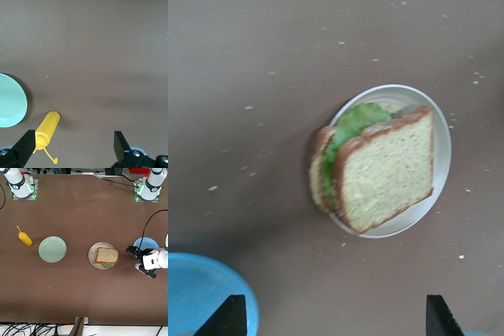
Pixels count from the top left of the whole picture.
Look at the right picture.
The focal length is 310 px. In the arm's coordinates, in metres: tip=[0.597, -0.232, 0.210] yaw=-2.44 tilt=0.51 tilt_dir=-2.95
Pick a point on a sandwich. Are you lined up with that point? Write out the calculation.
Sandwich: pixel (385, 169)
Spot straight below the gripper: (263, 186)
Gap right in the image ≈ 0.113 m
Gap up in the image ≈ 0.022 m
Image right, in the arm's axes = (cos(yaw), sin(yaw)) = (cos(-2.44), sin(-2.44)) = (-0.764, -0.645)
Image up, in the arm's axes = (-sin(yaw), cos(yaw)) = (0.645, -0.764)
Move = gap right × image right + gap up × image up = 0.113 × (-0.764, -0.645) + 0.022 × (0.645, -0.764) = (-0.072, -0.090) m
Target = tip + move = (0.597, -0.232) + (-0.072, -0.090) = (0.525, -0.322) m
Length of the move = √((-0.072)² + (-0.090)²) = 0.115 m
Lined up (within 0.02 m)? 0.115 ≥ 0.02, so no
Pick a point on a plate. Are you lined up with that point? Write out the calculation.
Plate: pixel (440, 143)
Spot straight below the gripper: (263, 186)
Gap right in the image ≈ 0.248 m
Gap up in the image ≈ 0.025 m
Image right, in the arm's axes = (cos(yaw), sin(yaw)) = (cos(-2.44), sin(-2.44)) = (-0.764, -0.645)
Image up, in the arm's axes = (-sin(yaw), cos(yaw)) = (0.645, -0.764)
Move = gap right × image right + gap up × image up = 0.248 × (-0.764, -0.645) + 0.025 × (0.645, -0.764) = (-0.173, -0.179) m
Target = tip + move = (0.597, -0.232) + (-0.173, -0.179) = (0.424, -0.411) m
Length of the move = √((-0.173)² + (-0.179)²) = 0.249 m
Lined up (within 0.02 m)? 0.249 ≥ 0.02, so no
